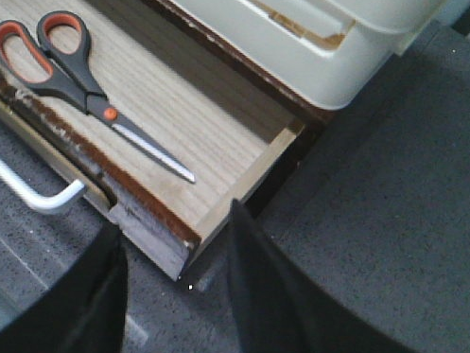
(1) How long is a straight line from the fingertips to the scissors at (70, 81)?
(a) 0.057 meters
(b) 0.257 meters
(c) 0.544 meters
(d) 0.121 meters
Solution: (b) 0.257 meters
